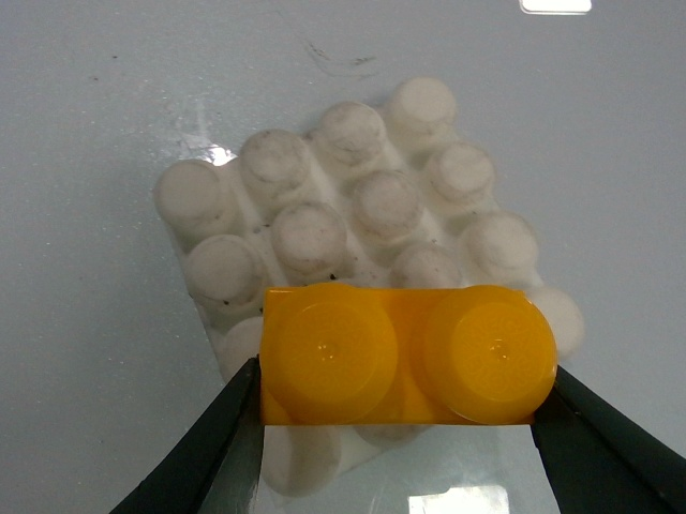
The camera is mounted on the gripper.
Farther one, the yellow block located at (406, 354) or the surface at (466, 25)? The surface at (466, 25).
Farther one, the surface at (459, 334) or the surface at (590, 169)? The surface at (590, 169).
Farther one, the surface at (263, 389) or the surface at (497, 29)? The surface at (497, 29).
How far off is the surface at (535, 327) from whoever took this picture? About 8.4 cm.
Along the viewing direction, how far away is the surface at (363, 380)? About 8.1 cm.
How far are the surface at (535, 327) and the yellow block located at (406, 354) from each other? About 2.7 cm.
